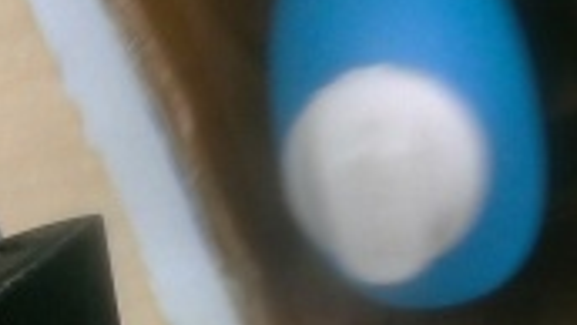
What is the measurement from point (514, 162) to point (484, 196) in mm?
20

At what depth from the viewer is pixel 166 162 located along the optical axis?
13.93 inches

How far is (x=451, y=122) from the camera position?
11.3 cm

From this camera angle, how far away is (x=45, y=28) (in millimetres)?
359

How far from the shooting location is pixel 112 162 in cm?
36.3

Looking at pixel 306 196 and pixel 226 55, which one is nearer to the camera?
pixel 306 196

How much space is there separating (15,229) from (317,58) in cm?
31.0

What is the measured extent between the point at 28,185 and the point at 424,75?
1.031 feet

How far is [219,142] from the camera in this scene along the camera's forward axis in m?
0.175

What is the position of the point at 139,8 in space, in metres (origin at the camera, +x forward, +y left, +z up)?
(0.163, 0.030, 0.032)

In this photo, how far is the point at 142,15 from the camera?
16.3cm

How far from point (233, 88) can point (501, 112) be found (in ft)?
0.270

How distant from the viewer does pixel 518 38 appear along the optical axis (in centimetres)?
14.4

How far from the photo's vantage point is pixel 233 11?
0.694 feet

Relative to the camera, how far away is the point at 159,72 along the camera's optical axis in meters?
0.162

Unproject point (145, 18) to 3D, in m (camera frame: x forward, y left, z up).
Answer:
(0.163, 0.029, 0.030)

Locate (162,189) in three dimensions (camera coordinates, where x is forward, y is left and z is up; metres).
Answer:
(0.357, 0.058, -0.013)

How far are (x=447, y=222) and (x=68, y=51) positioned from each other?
28.1 centimetres

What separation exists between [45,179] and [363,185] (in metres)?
0.307
